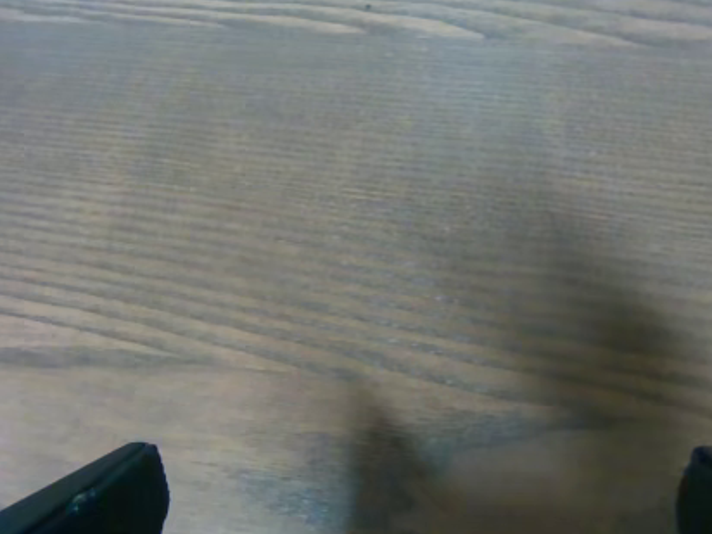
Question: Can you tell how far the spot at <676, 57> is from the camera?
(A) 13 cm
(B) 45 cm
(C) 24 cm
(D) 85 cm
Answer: C

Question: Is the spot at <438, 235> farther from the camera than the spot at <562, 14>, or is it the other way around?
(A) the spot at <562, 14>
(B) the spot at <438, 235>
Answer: A

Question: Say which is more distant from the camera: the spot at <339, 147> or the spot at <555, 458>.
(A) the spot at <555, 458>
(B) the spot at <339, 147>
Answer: B

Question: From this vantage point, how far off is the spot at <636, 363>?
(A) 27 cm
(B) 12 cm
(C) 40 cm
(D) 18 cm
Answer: D

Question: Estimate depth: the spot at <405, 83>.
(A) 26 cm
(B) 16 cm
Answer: A

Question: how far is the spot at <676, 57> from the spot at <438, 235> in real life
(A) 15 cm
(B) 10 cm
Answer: A

